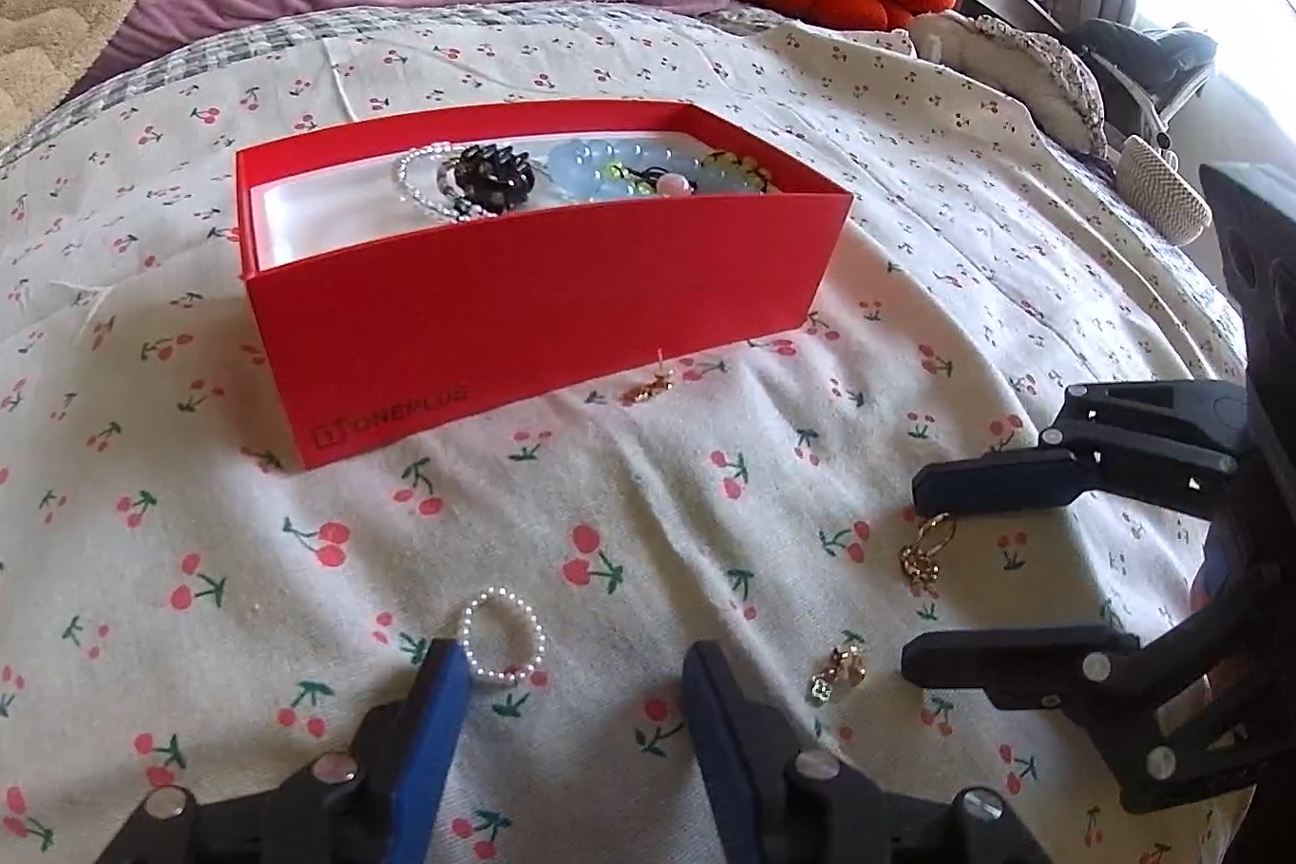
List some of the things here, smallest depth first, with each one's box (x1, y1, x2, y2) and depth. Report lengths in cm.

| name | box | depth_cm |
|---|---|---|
| red box | [236, 100, 852, 467] | 12.0 |
| gold earring | [809, 642, 867, 706] | 12.6 |
| white pearl bracelet | [394, 142, 492, 221] | 13.9 |
| gold earring | [899, 512, 958, 586] | 14.6 |

